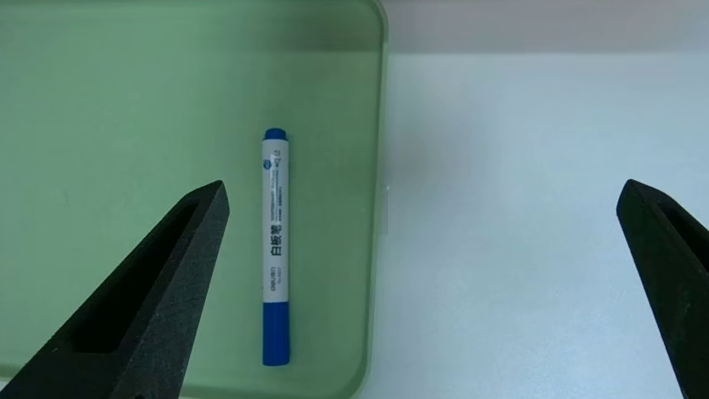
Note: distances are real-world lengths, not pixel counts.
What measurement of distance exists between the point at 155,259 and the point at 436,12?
28.3 centimetres

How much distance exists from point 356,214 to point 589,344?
15.8 centimetres

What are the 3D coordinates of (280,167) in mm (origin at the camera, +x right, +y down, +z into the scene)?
(-45, -19, 319)

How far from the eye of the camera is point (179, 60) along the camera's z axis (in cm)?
35.7

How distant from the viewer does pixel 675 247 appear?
9.2cm

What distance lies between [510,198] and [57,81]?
0.322 m

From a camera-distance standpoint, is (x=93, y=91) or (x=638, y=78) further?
(x=93, y=91)

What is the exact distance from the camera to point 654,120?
0.296 m

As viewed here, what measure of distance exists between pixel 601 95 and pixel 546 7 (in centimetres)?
6.5

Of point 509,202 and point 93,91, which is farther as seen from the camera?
point 93,91

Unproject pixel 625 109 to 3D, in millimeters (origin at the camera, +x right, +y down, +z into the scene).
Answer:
(162, -54, 300)

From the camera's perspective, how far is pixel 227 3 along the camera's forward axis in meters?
0.354

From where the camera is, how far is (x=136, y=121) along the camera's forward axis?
35.8 cm

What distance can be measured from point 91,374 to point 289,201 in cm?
26.3

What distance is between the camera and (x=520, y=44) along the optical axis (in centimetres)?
31.6

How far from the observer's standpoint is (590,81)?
306 mm

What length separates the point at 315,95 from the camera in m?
0.335

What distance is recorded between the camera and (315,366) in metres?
0.315

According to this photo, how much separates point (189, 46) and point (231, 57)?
3.2 centimetres

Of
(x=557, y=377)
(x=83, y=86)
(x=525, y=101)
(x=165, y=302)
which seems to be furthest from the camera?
(x=83, y=86)

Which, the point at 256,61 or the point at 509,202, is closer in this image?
the point at 509,202

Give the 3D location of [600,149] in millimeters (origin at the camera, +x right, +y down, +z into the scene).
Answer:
(147, -30, 300)

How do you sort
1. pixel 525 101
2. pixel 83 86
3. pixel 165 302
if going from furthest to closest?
pixel 83 86, pixel 525 101, pixel 165 302
